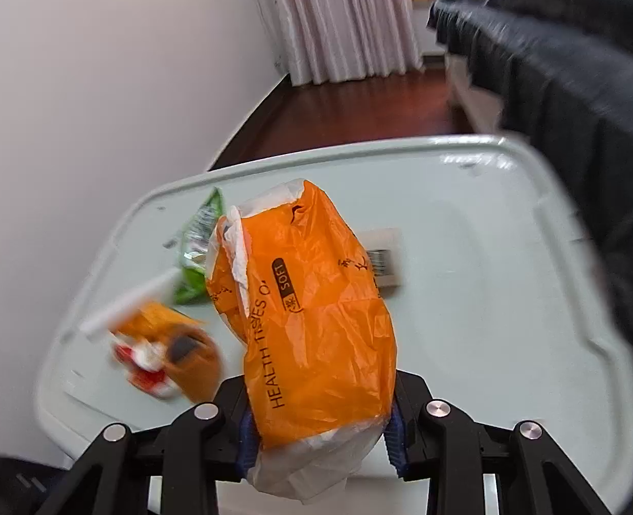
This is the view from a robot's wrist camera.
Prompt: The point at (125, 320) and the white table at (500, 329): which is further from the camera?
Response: the point at (125, 320)

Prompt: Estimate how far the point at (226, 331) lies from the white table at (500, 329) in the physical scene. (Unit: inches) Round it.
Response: 9 in

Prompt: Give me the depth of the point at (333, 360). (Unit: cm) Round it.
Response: 8 cm

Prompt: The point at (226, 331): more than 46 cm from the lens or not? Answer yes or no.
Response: no

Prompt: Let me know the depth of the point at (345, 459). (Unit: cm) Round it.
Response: 8 cm

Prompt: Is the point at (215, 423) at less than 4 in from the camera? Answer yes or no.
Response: yes

